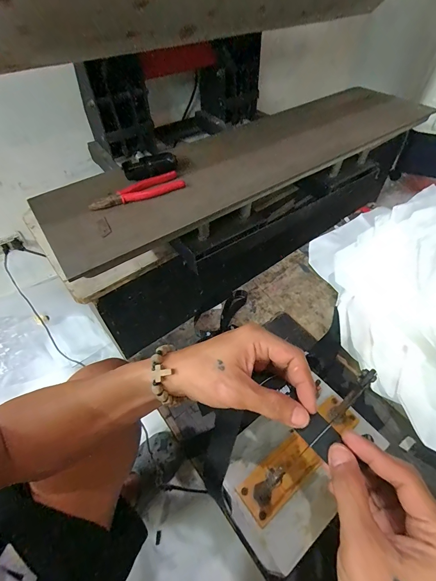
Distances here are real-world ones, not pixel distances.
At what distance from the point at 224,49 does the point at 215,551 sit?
4.065ft

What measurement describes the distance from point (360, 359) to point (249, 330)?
0.33 m

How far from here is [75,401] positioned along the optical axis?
298 millimetres

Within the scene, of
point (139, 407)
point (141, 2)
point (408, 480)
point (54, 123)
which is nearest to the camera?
point (408, 480)

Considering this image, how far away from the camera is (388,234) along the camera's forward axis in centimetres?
54.1

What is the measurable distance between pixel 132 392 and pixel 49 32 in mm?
494

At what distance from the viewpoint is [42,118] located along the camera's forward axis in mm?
740

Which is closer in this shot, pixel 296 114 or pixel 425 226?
pixel 425 226

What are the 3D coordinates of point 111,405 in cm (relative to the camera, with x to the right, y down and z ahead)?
(-10.7, 11.6, 29.2)

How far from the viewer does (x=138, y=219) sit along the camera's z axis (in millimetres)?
512

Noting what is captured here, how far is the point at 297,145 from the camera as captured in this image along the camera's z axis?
690 mm

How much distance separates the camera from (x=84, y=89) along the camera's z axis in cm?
64.5

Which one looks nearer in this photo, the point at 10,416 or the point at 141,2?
the point at 10,416

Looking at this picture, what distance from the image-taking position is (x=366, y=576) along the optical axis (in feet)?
0.57

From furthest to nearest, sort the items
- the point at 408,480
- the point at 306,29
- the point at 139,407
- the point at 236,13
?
the point at 306,29 > the point at 236,13 > the point at 139,407 > the point at 408,480

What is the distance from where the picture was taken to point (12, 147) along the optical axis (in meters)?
0.89

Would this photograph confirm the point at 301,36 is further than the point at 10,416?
Yes

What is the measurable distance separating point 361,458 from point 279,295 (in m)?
0.42

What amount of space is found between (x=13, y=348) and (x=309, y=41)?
1637 millimetres

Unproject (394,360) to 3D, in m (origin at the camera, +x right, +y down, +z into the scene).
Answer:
(0.289, 0.115, 0.477)

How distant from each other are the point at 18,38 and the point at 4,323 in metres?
0.81

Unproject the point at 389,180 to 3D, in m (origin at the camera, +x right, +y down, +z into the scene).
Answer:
(0.768, -0.493, 1.303)

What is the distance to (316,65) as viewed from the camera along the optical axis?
1371 mm
